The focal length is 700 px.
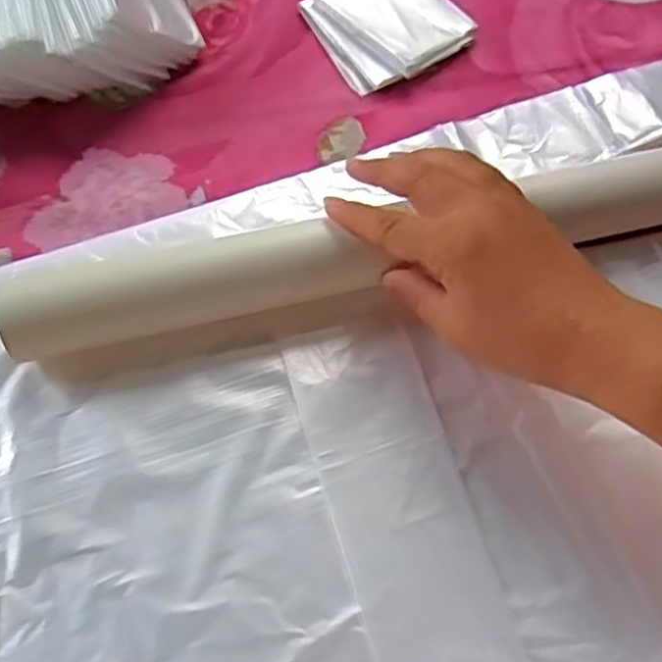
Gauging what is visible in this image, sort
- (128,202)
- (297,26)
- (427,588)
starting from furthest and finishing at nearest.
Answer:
(297,26) > (128,202) > (427,588)

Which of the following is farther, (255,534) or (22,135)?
(22,135)

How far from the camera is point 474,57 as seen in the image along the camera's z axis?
0.433 metres

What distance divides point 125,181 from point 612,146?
0.899 ft

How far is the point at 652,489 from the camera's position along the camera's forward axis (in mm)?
322

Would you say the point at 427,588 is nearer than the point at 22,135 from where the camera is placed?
Yes

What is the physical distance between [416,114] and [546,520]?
0.239 metres

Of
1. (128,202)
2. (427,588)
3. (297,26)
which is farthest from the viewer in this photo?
(297,26)

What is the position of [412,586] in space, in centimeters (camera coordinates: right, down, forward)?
(3.6, 11.3, 30.6)

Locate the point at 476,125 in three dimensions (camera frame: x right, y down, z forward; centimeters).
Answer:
(8.3, -11.8, 40.3)

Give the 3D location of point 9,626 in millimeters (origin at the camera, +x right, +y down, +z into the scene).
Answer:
(-138, 127, 298)

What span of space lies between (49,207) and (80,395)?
0.113m

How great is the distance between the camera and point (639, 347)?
26.6 cm

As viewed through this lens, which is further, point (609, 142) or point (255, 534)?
point (609, 142)

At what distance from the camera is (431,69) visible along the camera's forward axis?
16.78 inches

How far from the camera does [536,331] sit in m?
0.280

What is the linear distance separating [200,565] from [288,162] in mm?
223

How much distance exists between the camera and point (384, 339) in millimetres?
353

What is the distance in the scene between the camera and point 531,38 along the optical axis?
0.440 meters

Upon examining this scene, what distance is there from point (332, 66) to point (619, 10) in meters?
0.189

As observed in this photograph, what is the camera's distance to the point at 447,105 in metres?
0.416

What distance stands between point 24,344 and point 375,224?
0.170 m

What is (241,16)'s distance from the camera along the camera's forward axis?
1.469 ft
